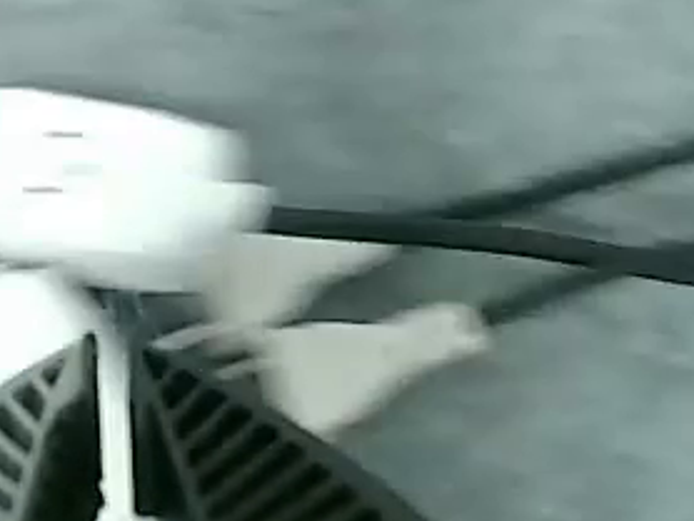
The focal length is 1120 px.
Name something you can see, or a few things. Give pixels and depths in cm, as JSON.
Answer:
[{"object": "white block", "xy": [86, 188], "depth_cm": 19.8}]

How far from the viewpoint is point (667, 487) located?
23.8cm

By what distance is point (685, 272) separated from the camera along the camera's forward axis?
0.24 metres

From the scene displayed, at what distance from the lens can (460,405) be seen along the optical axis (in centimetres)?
23.2

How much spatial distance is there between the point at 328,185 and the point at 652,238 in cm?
7.1

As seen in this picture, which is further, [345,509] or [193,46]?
[193,46]

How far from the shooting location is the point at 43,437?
10.2 centimetres

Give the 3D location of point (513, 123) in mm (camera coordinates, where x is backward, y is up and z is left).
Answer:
(-249, 30, -36)

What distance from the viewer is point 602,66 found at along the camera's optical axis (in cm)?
25.8

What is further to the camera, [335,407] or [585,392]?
[585,392]

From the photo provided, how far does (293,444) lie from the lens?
0.10 meters

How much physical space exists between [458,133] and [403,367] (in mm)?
54

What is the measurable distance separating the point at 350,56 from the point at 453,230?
4.6cm

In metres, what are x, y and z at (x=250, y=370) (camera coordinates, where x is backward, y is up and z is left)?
(-0.215, -0.021, 0.018)

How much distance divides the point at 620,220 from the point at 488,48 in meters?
0.05

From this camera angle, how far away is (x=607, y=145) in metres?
0.25

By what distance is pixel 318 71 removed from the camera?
241 millimetres

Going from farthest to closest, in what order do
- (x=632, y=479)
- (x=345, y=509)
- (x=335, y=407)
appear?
1. (x=632, y=479)
2. (x=335, y=407)
3. (x=345, y=509)
